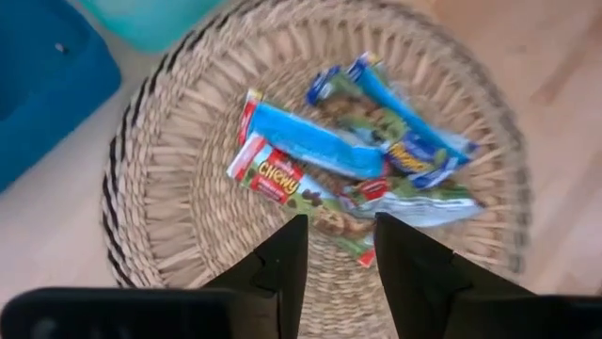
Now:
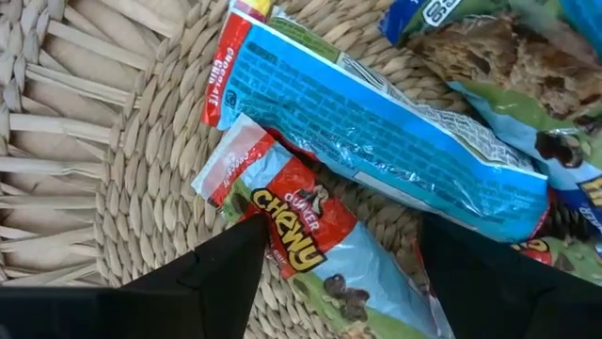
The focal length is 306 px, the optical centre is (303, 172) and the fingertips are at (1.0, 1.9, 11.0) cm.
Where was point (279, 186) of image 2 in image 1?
[272, 159]
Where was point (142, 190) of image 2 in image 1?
[210, 175]
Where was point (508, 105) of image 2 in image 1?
[358, 124]
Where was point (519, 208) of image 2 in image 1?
[370, 162]
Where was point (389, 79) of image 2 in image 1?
[313, 119]
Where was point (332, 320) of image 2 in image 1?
[309, 209]
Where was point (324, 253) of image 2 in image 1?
[298, 182]
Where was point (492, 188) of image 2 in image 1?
[358, 156]
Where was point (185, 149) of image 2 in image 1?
[229, 155]
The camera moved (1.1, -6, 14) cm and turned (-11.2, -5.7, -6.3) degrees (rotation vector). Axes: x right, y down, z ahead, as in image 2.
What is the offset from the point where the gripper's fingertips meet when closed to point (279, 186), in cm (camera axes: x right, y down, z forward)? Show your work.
Match in image 1: (272, 159)
Lens distortion: small
Corrected for the turn = (272, 159) rotated by (11.2, 5.7, 6.3) degrees = (307, 96)
Parallax in y = 96 - 186 = -90 px
Pixels from centre = 96 - 172 = -76 px
Depth = (focal length · move down - pixels from centre · move ahead) / parallax = (306 · (-6) - (-76) · 14) / (-90) = (-1836 - (-1064)) / (-90) = -772 / (-90) = 8.6 cm
Right of the camera = (x - centre x) · depth / focal length = (279 - 303) · 8.6 / 306 = -0.7 cm
Down from the camera = (y - centre y) · depth / focal length = (186 - 172) · 8.6 / 306 = 0.4 cm
Offset = (right, down, depth) - fingertips = (-0.7, 0.4, 8.6) - (1.0, 1.9, 11.0) = (-1.7, -1.5, -2.4) cm
Between the fingers? no
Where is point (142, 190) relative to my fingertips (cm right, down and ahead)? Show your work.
Match in image 1: (210, 175)
Lens distortion: small
Corrected for the turn = (210, 175) rotated by (11.2, 5.7, 6.3) degrees = (244, 107)
Parallax in x = 244 - 142 = 102 px
Pixels from centre = 244 - 303 = -59 px
Depth = (focal length · move right - pixels from centre · move ahead) / parallax = (306 · 1.1 - (-59) · 14) / 102 = (336.6 - (-826)) / 102 = 1162.6 / 102 = 11.4 cm
Right of the camera = (x - centre x) · depth / focal length = (142 - 303) · 11.4 / 306 = -6.0 cm
Down from the camera = (y - centre y) · depth / focal length = (190 - 172) · 11.4 / 306 = 0.7 cm
Offset = (right, down, depth) - fingertips = (-6.0, 0.7, 11.4) - (1.0, 1.9, 11.0) = (-7.0, -1.2, 0.4) cm
Between the fingers? no
